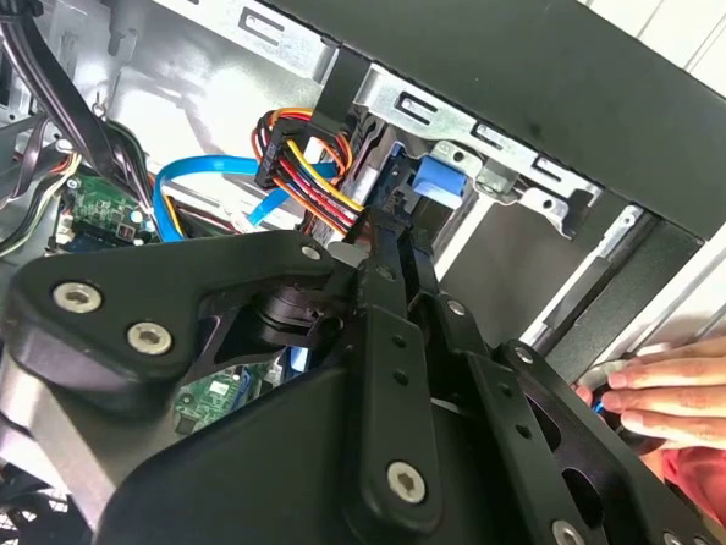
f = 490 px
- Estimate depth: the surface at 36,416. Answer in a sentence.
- The scene depth at the surface at 36,416 is 68 millimeters.
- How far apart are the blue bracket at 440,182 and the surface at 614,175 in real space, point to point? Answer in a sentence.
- Between the blue bracket at 440,182 and the surface at 614,175, the distance is 52 millimeters.
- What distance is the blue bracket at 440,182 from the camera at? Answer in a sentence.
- The blue bracket at 440,182 is at a depth of 158 millimeters.
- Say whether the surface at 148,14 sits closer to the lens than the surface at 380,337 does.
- no
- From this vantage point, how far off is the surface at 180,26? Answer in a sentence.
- The depth of the surface at 180,26 is 275 millimeters.
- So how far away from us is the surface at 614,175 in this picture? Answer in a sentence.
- From the lens, the surface at 614,175 is about 144 millimeters away.
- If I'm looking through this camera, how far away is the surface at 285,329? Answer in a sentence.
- From where the picture was taken, the surface at 285,329 is about 112 millimeters away.
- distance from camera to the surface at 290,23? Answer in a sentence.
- The surface at 290,23 is at a depth of 126 millimeters.
